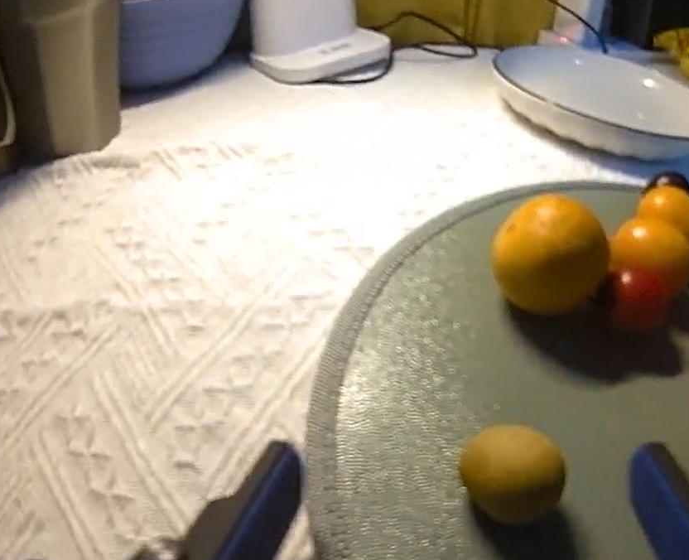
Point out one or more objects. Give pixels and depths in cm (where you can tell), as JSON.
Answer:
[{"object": "steel tumbler", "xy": [56, 26]}, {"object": "empty white bowl", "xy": [604, 99], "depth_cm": 34.9}, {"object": "lavender bowl", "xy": [177, 26], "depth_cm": 32.2}, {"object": "small yellow-green fruit", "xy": [513, 472], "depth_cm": 11.0}]

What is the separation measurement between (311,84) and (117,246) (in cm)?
21.2

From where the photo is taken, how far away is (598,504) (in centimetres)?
12.1

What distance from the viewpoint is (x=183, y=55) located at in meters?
0.349

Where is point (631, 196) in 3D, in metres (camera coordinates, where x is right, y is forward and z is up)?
(0.156, 0.247, 0.050)

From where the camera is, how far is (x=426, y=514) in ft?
0.411

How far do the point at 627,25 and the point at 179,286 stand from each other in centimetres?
49.5

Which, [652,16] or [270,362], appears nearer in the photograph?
[270,362]

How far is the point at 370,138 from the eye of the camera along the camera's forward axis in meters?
0.295

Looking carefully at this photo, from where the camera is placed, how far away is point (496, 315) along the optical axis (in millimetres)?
181

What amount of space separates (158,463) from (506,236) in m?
0.136

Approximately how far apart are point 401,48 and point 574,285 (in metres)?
0.365

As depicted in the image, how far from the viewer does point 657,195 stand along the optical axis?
19.4 centimetres

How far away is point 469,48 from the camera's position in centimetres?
45.6

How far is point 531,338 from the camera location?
171 mm

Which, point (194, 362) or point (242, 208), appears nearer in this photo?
point (194, 362)

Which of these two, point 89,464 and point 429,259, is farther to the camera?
point 429,259

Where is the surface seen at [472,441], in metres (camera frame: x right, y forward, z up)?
(0.032, 0.121, -0.041)
